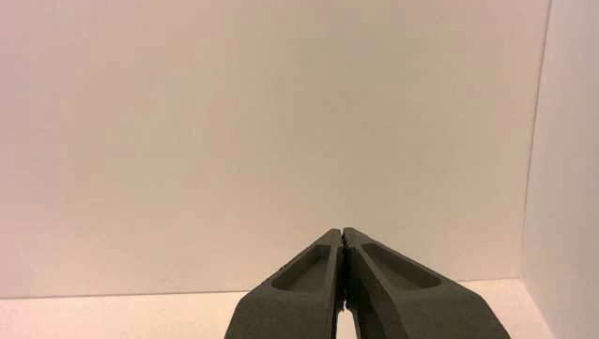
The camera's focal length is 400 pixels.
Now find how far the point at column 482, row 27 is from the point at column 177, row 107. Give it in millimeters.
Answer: 361
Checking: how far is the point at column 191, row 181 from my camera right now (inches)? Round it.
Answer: 21
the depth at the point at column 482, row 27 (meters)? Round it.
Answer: 0.43
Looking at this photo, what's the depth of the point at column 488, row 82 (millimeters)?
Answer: 451
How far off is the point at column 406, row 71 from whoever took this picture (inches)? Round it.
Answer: 18
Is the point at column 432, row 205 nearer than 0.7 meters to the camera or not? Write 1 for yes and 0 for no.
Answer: 1
